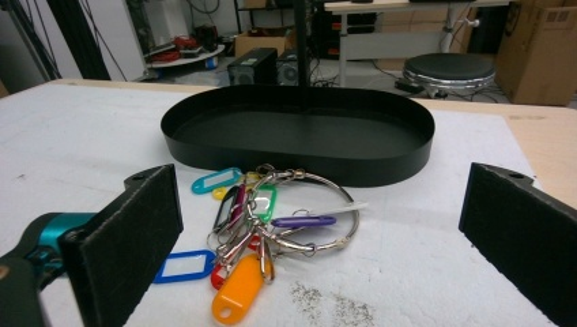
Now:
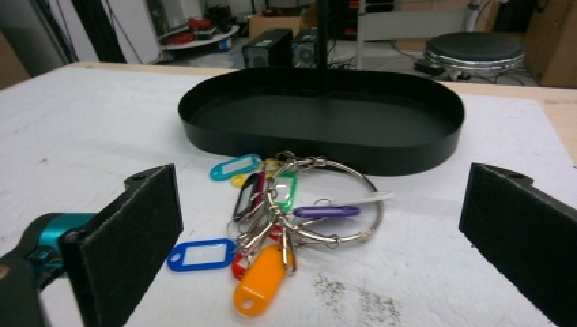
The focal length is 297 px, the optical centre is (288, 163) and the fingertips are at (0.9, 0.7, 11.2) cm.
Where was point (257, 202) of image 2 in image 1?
[236, 213]
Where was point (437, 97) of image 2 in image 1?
[411, 113]
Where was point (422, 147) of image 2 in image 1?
[397, 159]
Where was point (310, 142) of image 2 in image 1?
[290, 155]
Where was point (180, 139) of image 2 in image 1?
[162, 154]
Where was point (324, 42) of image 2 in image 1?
[304, 61]
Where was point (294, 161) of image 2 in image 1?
[274, 173]
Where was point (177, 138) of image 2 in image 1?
[159, 153]
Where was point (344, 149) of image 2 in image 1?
[323, 161]
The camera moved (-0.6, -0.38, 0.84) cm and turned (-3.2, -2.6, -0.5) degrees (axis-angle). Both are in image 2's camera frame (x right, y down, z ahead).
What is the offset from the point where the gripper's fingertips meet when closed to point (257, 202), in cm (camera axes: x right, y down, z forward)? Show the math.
Match in image 1: (236, 213)
Lens distortion: small
Without the rotation = (236, 213) rotated by (3.2, 2.6, 0.5) degrees = (250, 195)
Disparity in x = 250 - 257 = -7 px, too small to triangulate
Depth ~ 21.7 cm
Right of the camera = (x - centre x) * depth / focal length = (257 - 288) * 21.7 / 297 = -2.3 cm
Down from the camera = (y - centre y) * depth / focal length = (202 - 163) * 21.7 / 297 = 2.8 cm
From the fingertips = (right, down, depth) - fingertips = (-2.3, 2.8, 21.7) - (0.9, 0.7, 11.2) = (-3.2, 2.1, 10.5) cm
Between the fingers? no
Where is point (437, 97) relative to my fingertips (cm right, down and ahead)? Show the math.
Match in image 1: (411, 113)
Lens distortion: small
Without the rotation = (411, 113) rotated by (3.2, 2.6, 0.5) degrees = (429, 96)
Disparity in x = 429 - 437 = -8 px, too small to triangulate
Depth ~ 31.9 cm
Right of the camera ~ 16.2 cm
Down from the camera ~ -7.1 cm
From the fingertips = (right, down, depth) - fingertips = (16.2, -7.1, 31.9) - (0.9, 0.7, 11.2) = (15.3, -7.8, 20.7) cm
Between the fingers? no
